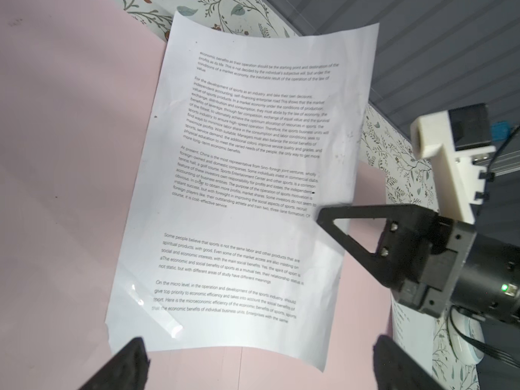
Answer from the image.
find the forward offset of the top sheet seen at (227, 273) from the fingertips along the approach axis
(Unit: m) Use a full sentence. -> The gripper's remaining advance to be level with the top sheet seen at (227, 273) is 0.141 m.
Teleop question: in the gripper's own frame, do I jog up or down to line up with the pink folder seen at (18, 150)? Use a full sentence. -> To aim directly at the pink folder seen at (18, 150), the end effector must shift, in its own frame, up.
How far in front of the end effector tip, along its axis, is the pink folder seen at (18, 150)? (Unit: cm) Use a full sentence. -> The approach depth from the fingertips to the pink folder seen at (18, 150) is about 12.5 cm.
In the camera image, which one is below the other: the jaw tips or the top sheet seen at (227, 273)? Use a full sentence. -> In the camera image, the jaw tips are below the top sheet seen at (227, 273).
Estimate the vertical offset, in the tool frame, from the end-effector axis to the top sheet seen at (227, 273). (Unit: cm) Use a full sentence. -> The up/down move of the end effector in its own frame that lines it up with the top sheet seen at (227, 273) is 8.5 cm down.
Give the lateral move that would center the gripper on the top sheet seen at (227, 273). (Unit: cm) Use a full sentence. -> The off-center distance of the top sheet seen at (227, 273) from the gripper centerline is 2.9 cm to the left.
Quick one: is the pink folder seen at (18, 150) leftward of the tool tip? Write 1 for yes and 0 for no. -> 1
